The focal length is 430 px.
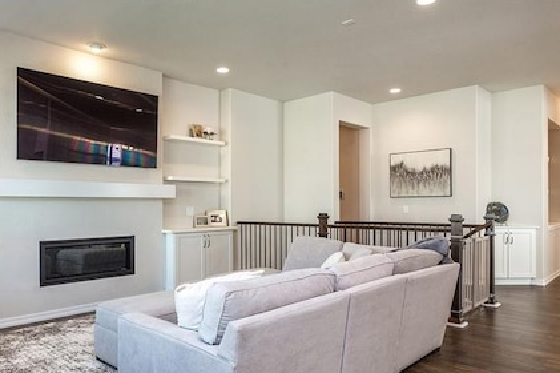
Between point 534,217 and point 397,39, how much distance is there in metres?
3.94

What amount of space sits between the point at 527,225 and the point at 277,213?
12.7 ft

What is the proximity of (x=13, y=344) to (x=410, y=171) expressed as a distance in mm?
6121

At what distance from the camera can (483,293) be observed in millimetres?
5336

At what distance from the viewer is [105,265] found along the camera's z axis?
5.07m

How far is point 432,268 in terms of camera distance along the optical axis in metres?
3.46

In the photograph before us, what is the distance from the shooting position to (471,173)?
22.2ft

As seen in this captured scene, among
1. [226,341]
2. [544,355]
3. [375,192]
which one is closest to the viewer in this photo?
[226,341]

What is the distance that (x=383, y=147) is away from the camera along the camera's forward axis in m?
7.72

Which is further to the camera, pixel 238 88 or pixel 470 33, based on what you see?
pixel 238 88

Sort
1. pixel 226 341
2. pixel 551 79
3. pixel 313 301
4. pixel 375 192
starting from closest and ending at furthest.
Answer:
pixel 226 341
pixel 313 301
pixel 551 79
pixel 375 192

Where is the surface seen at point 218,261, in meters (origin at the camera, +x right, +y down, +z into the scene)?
(-0.92, 1.13, 6.30)

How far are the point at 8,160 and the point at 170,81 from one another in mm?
2589

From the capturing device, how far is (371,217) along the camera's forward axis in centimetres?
773

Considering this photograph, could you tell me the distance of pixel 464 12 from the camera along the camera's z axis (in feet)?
13.6

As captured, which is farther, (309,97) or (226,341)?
(309,97)

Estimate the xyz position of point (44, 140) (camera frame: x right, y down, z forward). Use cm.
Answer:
(-259, -50, 453)

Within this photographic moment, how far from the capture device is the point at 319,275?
2.45 meters

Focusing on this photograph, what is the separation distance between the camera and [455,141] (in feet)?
22.7

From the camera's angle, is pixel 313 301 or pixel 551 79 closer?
pixel 313 301

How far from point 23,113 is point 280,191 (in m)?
4.16

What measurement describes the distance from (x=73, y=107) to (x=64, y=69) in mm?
434

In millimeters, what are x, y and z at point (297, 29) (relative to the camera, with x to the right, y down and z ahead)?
(165, -1589, 4439)
